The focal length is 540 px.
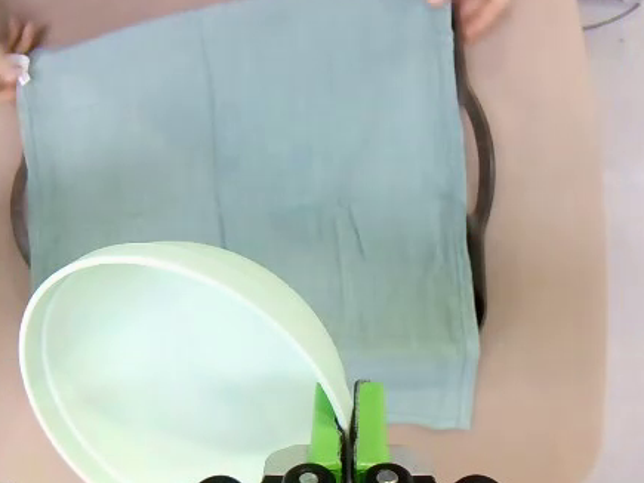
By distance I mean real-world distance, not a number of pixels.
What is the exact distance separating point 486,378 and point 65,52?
1.548ft

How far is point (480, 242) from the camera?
39.4 cm

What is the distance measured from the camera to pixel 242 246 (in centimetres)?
44.1

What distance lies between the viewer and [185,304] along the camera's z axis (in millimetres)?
163

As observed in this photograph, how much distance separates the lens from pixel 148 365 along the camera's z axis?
0.570 feet

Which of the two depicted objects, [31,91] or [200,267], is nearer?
[200,267]

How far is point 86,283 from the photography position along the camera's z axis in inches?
6.22

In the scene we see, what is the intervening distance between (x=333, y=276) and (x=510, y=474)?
0.237 meters

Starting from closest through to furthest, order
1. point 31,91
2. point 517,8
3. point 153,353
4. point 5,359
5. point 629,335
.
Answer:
point 153,353 < point 517,8 < point 31,91 < point 5,359 < point 629,335

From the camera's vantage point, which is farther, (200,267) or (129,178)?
(129,178)

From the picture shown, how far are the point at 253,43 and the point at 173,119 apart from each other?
3.64 inches

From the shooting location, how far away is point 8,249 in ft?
1.607

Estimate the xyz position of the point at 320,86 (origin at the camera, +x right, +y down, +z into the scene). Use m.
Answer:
(-0.002, -0.123, 0.418)

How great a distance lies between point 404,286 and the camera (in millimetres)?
418

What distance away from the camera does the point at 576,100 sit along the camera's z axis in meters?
0.396

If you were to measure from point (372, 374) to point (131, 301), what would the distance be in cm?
28.6

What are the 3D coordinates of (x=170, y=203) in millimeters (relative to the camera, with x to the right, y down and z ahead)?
(-129, -33, 449)

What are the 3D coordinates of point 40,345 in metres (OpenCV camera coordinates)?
(-0.094, 0.034, 0.161)

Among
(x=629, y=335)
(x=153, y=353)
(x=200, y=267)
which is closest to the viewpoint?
(x=200, y=267)

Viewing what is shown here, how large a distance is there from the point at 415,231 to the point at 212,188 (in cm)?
17.0

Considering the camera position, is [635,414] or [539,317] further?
[635,414]

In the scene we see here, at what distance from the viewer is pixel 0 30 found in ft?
1.531

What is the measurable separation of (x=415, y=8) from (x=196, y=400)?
0.338 m
